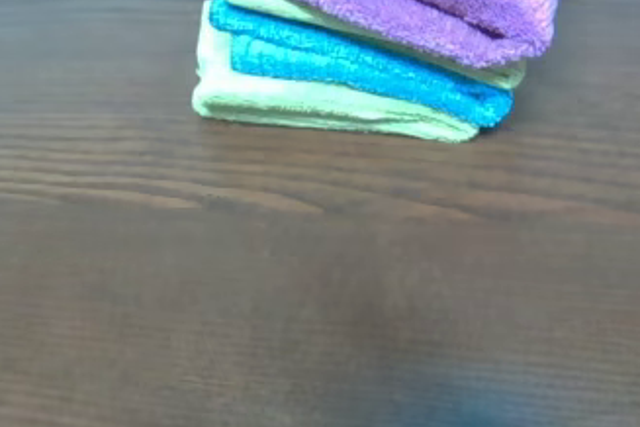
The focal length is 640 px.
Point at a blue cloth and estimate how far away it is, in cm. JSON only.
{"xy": [284, 49], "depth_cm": 32.1}
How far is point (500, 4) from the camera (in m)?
0.269
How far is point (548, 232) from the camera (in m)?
0.292
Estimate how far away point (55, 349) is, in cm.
27.1
